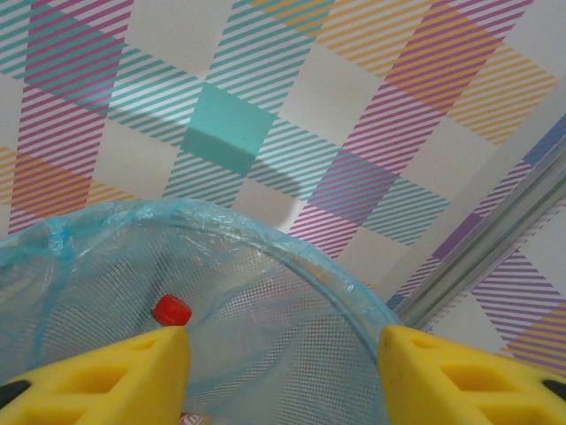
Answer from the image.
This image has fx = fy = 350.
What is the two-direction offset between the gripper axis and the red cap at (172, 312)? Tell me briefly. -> You'd move 0.091 m left and 0.127 m down.
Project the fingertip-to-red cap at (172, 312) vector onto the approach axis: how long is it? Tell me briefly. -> About 0.154 m along the axis.
